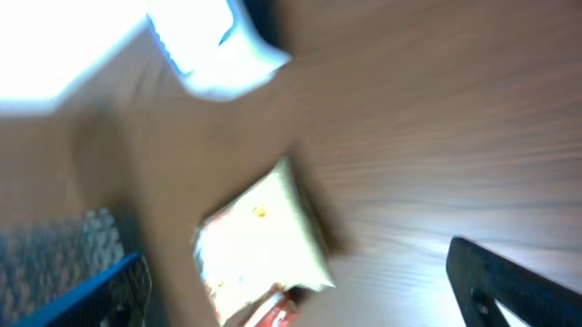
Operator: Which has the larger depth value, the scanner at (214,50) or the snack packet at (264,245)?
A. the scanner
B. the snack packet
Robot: B
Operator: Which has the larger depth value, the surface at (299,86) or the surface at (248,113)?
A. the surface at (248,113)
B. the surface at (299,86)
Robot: A
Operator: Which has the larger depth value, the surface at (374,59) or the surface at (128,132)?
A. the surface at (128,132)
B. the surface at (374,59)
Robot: A
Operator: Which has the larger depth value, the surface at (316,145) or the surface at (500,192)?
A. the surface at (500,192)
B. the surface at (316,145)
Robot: B
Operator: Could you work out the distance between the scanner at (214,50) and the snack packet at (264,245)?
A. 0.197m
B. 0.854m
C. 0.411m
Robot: A
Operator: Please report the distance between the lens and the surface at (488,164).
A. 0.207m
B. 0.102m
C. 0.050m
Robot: A
